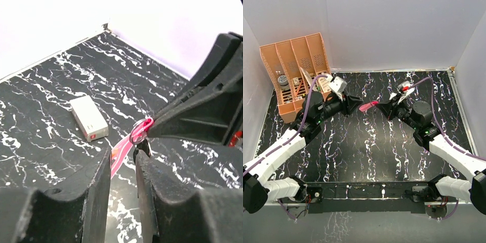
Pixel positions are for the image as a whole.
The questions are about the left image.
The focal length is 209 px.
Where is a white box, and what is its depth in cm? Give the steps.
Pixel: (89, 117)
Endpoints: (78, 97), (100, 138)
Apparent size = √((100 − 78)² + (138 − 97)²) = 47 px
Real size ≈ 11.9 cm
Distance from the camera = focal length × real size ÷ apparent size = 209 × 11.9 ÷ 47 = 52.9 cm
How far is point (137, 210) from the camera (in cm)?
41.9
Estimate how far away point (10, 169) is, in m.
0.426
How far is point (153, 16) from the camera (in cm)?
71.2
